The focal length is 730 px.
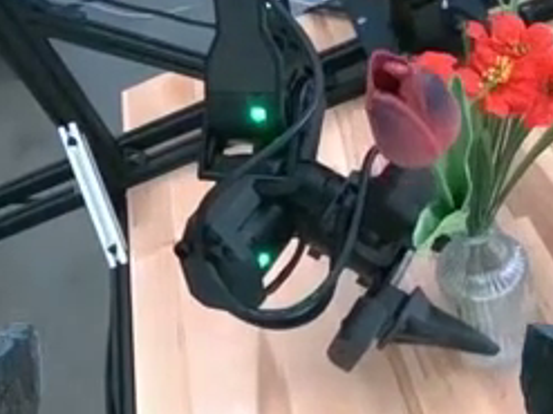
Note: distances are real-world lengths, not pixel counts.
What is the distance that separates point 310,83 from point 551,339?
39.1 cm

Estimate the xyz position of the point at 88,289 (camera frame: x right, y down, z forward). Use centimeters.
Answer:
(-51.6, 22.7, 193.7)

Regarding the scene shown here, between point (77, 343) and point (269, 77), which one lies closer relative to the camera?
point (269, 77)

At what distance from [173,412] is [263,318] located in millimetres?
174

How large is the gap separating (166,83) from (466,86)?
1.925 feet

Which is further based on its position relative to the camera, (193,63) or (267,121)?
(193,63)

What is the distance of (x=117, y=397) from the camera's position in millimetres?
619

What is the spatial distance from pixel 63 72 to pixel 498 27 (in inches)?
18.14

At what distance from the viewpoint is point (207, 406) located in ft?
1.920

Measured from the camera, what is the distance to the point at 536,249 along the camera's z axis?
0.582m

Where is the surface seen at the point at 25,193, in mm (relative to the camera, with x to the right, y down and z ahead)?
(-298, -16, 837)

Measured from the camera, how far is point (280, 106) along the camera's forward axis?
469mm

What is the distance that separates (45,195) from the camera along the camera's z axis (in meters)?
0.832

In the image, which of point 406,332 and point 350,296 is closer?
point 406,332

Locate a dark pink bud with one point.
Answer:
(410, 104)

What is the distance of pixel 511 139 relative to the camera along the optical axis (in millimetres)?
398

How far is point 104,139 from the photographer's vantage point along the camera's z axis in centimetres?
76.0

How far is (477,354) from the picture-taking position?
50.0 cm
